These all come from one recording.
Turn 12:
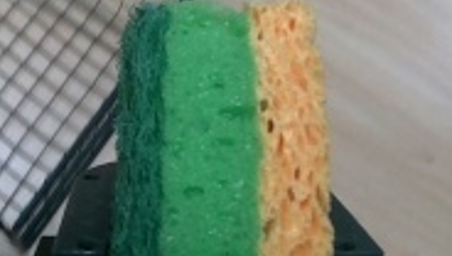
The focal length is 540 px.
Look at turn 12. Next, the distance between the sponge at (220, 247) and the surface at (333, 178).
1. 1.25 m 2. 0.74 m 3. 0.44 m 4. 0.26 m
4
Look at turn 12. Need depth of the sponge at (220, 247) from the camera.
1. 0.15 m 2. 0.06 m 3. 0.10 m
2
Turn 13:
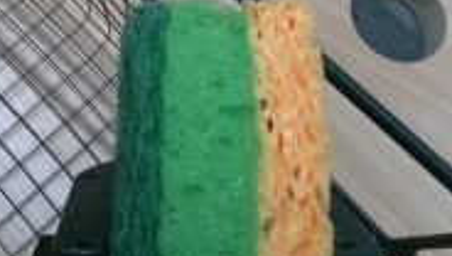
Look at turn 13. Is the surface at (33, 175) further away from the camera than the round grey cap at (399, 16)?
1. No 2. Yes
1
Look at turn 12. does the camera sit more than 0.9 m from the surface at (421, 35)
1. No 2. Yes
1
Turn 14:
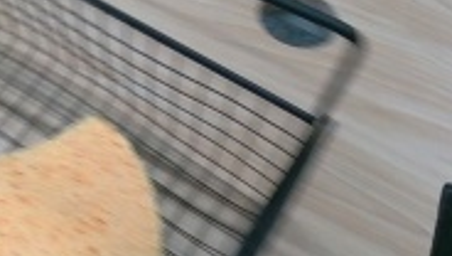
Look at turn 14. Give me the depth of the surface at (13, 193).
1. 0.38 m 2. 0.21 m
2
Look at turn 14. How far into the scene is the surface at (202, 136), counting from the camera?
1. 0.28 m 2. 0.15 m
1
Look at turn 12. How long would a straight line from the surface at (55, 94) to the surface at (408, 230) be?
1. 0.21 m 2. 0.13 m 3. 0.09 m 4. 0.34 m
1
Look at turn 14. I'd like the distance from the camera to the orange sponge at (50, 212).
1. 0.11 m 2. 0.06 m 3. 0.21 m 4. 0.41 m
3
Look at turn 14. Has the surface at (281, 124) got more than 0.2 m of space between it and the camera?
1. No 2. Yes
2
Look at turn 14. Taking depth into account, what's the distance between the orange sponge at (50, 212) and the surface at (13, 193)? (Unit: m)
0.02 m
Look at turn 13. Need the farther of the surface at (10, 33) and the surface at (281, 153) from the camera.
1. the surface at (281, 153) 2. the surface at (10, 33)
2
